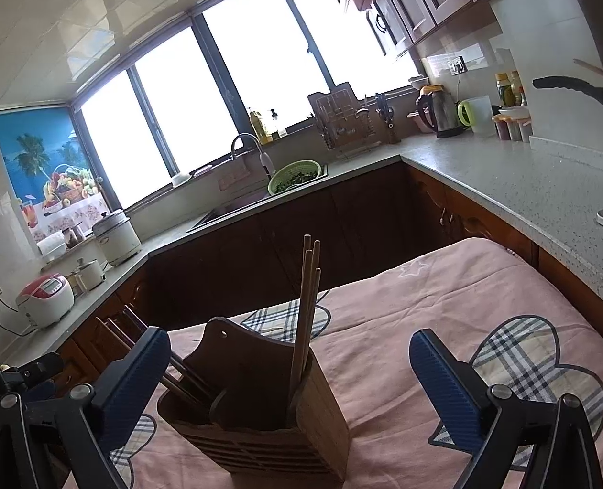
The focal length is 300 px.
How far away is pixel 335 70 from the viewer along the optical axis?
6.691ft

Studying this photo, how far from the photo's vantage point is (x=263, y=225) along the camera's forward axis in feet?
4.914

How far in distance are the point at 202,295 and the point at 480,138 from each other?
1.648 meters

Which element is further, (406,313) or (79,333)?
(79,333)

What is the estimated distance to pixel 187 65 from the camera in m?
1.972

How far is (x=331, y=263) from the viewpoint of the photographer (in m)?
1.577

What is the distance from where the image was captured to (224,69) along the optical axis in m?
2.001

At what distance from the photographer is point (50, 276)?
39.70 inches

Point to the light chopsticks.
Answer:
(306, 314)

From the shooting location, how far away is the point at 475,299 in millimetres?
344

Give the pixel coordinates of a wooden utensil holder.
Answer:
(277,424)

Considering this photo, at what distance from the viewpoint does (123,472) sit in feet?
0.851

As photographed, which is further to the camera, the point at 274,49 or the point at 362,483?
the point at 274,49

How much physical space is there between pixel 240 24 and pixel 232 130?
94.2 centimetres

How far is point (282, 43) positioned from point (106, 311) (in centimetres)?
220.7

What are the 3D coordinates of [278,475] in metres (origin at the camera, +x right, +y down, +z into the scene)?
(-0.019, 0.227, 0.223)

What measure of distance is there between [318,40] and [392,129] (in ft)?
3.197

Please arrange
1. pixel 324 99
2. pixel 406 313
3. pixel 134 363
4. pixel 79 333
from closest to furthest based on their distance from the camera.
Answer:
pixel 134 363, pixel 406 313, pixel 79 333, pixel 324 99

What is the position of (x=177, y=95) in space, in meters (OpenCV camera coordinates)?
(-1.018, -1.242, 2.067)
